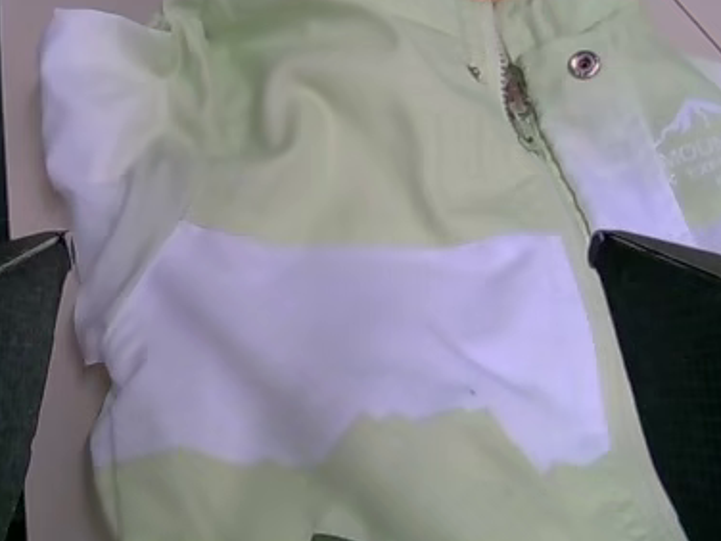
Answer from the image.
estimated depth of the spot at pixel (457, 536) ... 22.7cm.
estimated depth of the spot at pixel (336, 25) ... 32.1cm.
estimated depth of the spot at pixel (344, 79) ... 31.0cm.
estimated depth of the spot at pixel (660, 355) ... 9.1cm.
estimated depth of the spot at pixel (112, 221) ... 27.9cm.
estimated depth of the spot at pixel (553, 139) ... 32.9cm.
